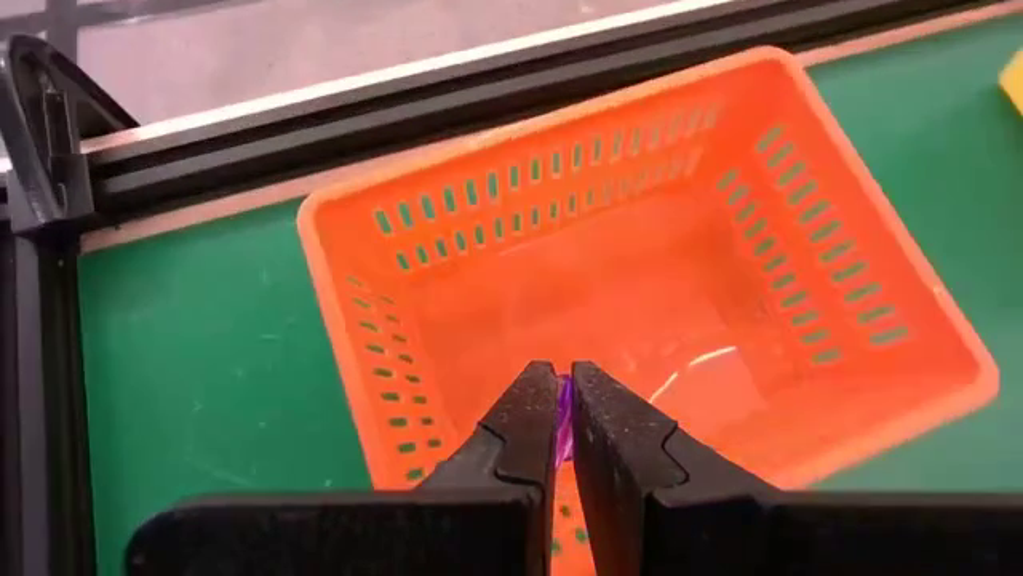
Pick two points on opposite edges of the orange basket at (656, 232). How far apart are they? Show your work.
Actual size ≈ 15.1 cm
Edges: (349, 399), (904, 228)
Size in pixels = √((904 - 349)² + (399 - 228)²) = 581 px
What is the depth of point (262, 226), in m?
0.201
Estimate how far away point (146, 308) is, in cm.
19.1
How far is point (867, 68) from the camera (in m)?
0.226
